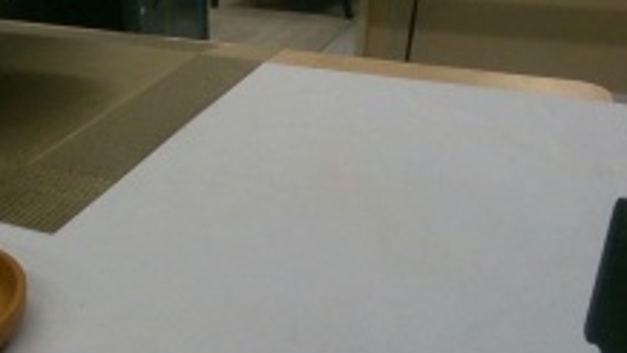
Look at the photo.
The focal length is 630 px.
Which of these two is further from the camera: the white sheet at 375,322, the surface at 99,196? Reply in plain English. Probably the surface at 99,196.
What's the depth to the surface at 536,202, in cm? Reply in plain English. Depth: 29.5 centimeters.
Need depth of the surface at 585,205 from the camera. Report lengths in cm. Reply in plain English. Looks like 29.5 centimeters.
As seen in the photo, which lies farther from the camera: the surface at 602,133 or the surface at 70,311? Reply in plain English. The surface at 602,133, by depth.
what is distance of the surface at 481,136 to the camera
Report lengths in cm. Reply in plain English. The camera is 36.1 centimeters from the surface at 481,136.
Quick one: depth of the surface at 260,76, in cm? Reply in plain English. It's roughly 44.0 centimeters from the lens.
